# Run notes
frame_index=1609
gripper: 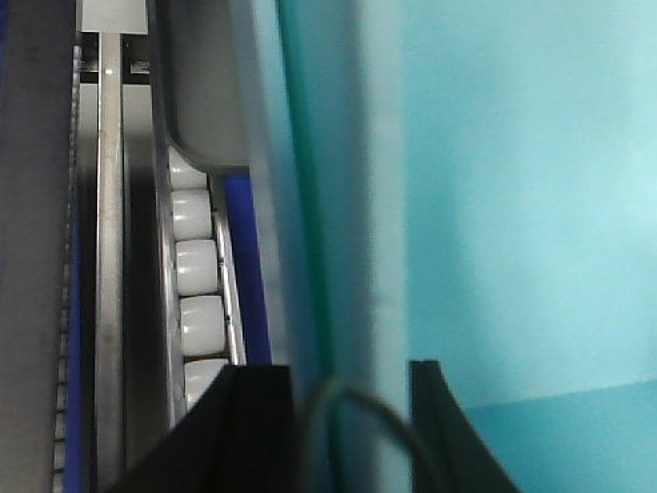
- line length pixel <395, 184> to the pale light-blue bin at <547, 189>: 144mm
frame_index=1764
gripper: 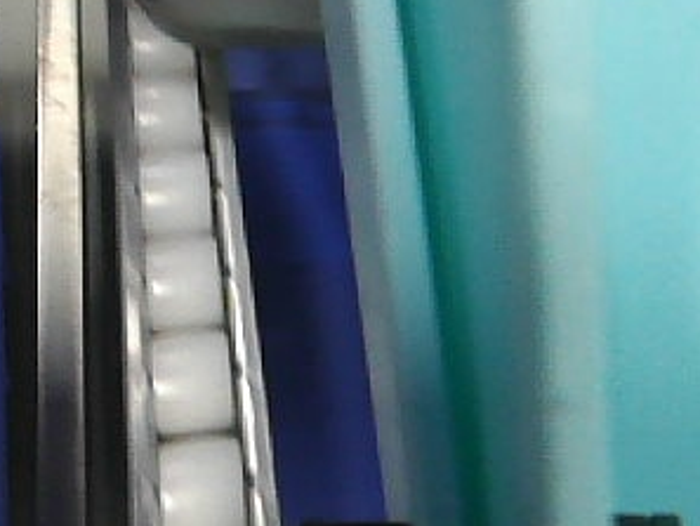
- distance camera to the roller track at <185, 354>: 353mm
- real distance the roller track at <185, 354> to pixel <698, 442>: 195mm
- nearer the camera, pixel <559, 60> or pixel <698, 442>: pixel <559, 60>
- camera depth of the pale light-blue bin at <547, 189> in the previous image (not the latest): 206mm
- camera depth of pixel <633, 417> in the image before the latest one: 210mm
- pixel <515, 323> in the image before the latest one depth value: 204mm
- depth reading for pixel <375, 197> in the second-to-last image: 75mm
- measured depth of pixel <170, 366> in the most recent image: 353mm
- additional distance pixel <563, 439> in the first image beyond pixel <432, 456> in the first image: 121mm
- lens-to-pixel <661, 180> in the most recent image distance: 186mm
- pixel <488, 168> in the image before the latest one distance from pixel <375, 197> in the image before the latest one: 136mm
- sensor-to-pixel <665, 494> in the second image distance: 190mm
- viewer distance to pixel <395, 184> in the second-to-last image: 76mm
